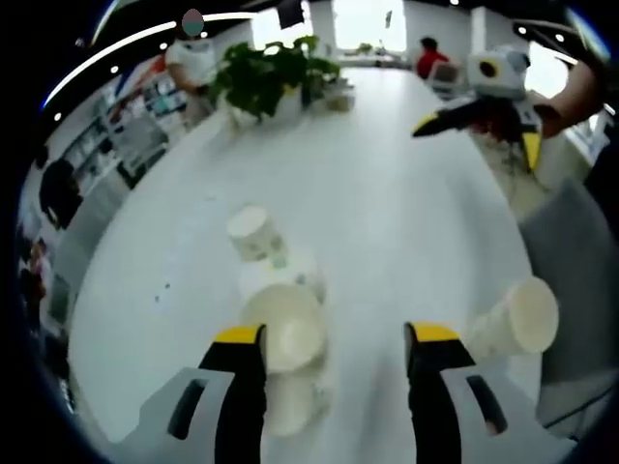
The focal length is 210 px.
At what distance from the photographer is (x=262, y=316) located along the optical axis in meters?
0.15

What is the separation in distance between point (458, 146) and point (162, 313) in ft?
2.38

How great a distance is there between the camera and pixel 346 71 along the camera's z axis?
3.932ft

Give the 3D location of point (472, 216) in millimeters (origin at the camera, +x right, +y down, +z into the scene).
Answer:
(236, -37, 285)

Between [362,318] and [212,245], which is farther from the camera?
[212,245]

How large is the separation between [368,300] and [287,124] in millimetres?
567

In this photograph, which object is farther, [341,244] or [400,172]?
[400,172]

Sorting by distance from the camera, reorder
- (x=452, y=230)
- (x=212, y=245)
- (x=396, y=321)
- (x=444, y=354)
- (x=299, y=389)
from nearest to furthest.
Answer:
1. (x=444, y=354)
2. (x=299, y=389)
3. (x=396, y=321)
4. (x=452, y=230)
5. (x=212, y=245)

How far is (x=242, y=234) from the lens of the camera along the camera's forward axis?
20.0cm

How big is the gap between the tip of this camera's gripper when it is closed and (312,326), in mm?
33

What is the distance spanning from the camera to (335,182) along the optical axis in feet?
1.18

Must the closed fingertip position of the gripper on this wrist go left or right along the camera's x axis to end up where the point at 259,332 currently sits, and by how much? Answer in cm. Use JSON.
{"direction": "left", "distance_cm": 3.4}

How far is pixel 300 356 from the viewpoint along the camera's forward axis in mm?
133

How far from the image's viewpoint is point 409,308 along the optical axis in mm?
216

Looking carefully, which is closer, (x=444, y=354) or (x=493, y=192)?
(x=444, y=354)

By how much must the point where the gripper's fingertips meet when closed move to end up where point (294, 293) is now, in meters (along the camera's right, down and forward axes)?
(-0.028, -0.004, 0.043)

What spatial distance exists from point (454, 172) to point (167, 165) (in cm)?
91.2

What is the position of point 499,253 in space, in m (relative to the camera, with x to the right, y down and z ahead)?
(0.258, 0.024, 0.237)

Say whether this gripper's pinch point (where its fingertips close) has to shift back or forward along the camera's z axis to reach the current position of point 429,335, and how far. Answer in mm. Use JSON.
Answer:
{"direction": "back", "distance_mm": 37}

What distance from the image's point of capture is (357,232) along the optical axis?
0.29 metres

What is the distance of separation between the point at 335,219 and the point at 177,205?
39.0 centimetres

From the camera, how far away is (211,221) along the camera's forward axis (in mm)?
336

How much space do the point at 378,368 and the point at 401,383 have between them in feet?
0.10

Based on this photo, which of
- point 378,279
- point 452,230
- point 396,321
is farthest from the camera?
point 452,230

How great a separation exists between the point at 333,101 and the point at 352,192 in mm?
425

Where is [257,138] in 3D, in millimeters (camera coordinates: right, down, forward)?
(-214, -289, 523)

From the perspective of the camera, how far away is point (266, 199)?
351 mm
